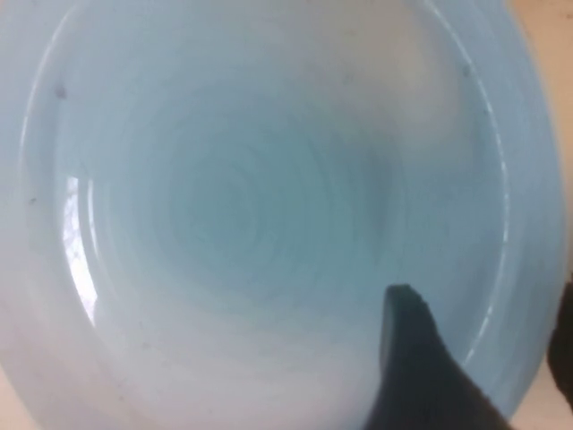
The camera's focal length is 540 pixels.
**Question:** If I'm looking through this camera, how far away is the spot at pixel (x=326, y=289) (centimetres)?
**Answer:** around 16.1 centimetres

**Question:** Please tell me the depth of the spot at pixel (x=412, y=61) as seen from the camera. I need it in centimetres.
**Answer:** around 14.6 centimetres

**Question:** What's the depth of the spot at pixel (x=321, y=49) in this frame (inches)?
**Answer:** around 6.1 inches

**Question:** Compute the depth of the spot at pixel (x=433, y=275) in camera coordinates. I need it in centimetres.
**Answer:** around 14.8 centimetres

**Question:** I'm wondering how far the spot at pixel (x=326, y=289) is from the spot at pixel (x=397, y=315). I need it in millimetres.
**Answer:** around 63 millimetres

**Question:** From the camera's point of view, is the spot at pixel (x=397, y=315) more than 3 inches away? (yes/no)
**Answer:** yes

